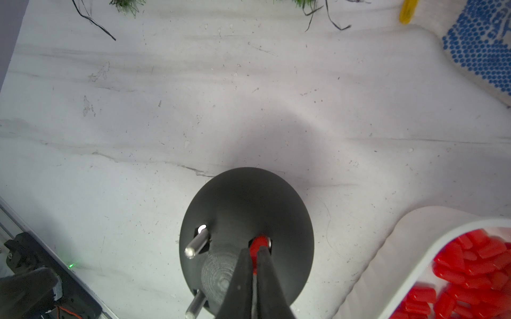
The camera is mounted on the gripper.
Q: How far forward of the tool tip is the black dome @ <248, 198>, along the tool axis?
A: About 1.5 in, forward only.
